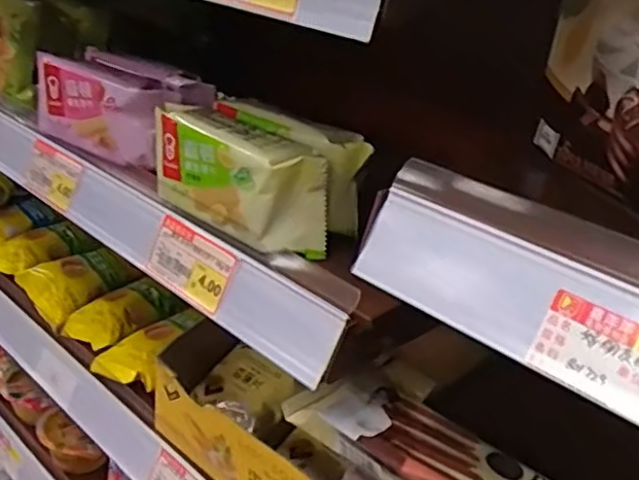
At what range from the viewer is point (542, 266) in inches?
9.88

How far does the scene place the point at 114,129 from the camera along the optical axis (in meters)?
0.46

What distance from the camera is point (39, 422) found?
0.72 m

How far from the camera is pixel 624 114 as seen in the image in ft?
0.97

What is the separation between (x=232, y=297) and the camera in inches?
14.67

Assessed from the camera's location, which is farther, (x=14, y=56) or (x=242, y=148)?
(x=14, y=56)

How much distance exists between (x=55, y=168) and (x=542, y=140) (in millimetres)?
342

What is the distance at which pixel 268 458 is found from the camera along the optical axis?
1.410 ft

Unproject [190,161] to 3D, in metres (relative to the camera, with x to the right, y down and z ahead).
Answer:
(-0.077, -0.047, 0.396)

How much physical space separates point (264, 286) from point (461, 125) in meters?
0.27

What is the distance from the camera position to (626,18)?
294 millimetres

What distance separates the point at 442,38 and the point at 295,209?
0.17 m

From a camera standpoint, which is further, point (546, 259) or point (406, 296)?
point (406, 296)

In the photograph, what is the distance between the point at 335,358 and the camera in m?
0.34

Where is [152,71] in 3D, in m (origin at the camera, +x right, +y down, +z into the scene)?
(-0.121, -0.122, 0.482)

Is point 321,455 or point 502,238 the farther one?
point 321,455

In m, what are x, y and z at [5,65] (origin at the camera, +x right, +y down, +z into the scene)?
(-0.255, -0.142, 0.538)

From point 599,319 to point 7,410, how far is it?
28.85 inches

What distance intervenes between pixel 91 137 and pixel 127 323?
17.8 cm

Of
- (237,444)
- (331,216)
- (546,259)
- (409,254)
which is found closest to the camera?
(546,259)

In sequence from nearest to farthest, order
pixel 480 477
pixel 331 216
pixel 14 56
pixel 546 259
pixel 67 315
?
pixel 546 259 < pixel 480 477 < pixel 331 216 < pixel 14 56 < pixel 67 315

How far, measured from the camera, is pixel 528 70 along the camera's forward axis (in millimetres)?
501

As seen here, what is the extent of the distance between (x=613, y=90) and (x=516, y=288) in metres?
0.11
